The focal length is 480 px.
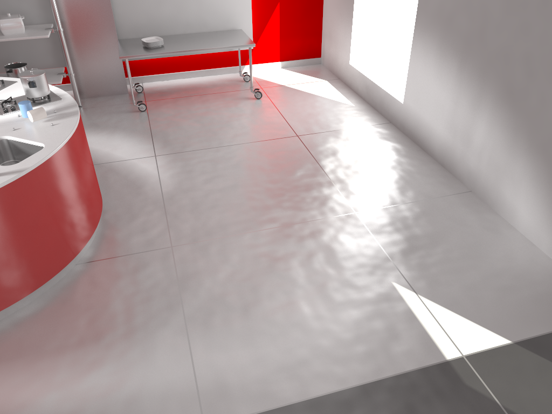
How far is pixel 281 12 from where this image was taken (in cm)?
656

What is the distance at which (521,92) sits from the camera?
3.45 m

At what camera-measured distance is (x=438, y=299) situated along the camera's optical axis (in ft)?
10.2

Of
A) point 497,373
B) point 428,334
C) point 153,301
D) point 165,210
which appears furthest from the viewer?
point 165,210

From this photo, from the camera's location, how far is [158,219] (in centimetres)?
390

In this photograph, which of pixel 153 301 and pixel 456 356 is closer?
pixel 456 356

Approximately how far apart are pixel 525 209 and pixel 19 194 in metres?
3.48

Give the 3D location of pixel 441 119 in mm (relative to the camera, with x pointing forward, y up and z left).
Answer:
(4445, 815, -1536)

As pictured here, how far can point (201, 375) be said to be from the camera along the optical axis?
2.66 m

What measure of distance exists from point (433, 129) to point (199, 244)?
2.53 meters

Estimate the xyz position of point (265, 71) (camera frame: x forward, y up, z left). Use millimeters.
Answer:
(6844, 1933, 150)

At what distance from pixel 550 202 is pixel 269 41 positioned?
14.9 ft

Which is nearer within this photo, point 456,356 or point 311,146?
point 456,356

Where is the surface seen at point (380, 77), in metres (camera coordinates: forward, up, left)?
(5.74, 1.56, -1.26)

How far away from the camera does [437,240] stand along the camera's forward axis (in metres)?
3.63

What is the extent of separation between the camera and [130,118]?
5558mm

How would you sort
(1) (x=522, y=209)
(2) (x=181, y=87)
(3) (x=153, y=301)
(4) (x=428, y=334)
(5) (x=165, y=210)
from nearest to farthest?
(4) (x=428, y=334)
(3) (x=153, y=301)
(1) (x=522, y=209)
(5) (x=165, y=210)
(2) (x=181, y=87)

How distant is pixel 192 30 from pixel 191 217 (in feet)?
10.5

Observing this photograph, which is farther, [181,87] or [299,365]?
[181,87]

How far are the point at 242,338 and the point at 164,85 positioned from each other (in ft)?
14.7

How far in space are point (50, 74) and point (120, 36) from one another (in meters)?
0.95

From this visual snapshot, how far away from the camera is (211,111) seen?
18.7 feet

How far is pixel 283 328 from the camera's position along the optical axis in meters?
2.93
